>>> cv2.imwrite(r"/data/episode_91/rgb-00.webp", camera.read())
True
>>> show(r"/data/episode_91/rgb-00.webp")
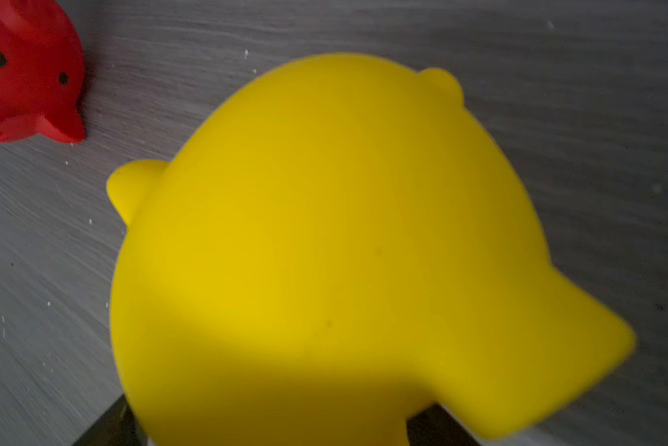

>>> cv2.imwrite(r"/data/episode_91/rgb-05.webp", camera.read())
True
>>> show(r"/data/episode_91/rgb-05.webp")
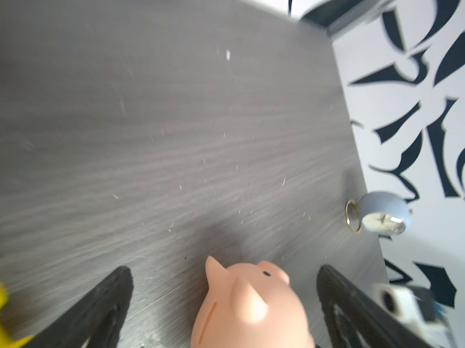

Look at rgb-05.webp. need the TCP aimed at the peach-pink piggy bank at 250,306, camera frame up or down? Down
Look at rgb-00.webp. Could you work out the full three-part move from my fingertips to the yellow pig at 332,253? Right: 8 mm, up: 54 mm and back: 9 mm
